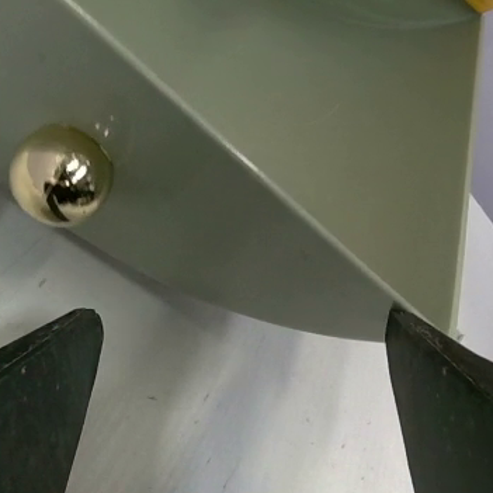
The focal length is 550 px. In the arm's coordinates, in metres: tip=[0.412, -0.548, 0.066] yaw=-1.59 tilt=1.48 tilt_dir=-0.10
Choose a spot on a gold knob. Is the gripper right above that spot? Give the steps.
Gold knob: at (61, 170)
Where the gripper would land: (160, 362)
Offset right in the picture ~ -0.060 m
Offset up in the picture ~ 0.009 m
Picture right, in the arm's axes = (cos(yaw), sin(yaw)) = (cos(-1.59), sin(-1.59)) = (-0.019, -1.000)
Picture up, in the arm's axes = (-sin(yaw), cos(yaw)) = (1.000, -0.019)
Move = offset right * picture right + offset up * picture up = -0.060 * (-0.019, -1.000) + 0.009 * (1.000, -0.019) = (0.010, 0.060) m
Target = tip + move = (0.412, -0.548) + (0.010, 0.060) = (0.422, -0.488) m
Length of the move = sqrt(0.010**2 + 0.060**2) = 0.061 m
Lined up (within 0.02 m)? 0.061 >= 0.02, so no
